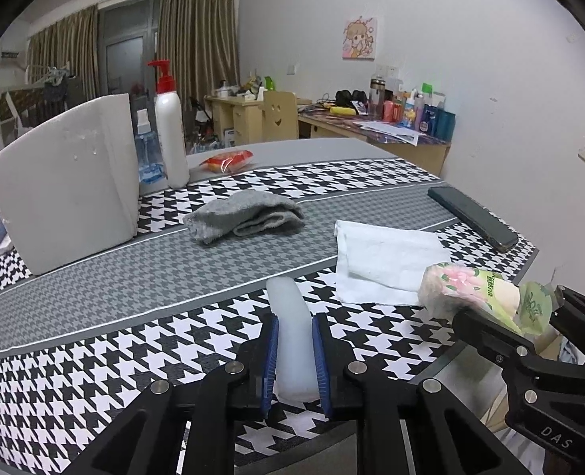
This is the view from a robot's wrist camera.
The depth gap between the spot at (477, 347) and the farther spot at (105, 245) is 5 in.
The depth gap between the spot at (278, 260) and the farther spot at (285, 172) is 7 in.
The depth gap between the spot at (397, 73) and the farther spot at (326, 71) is 19 in.
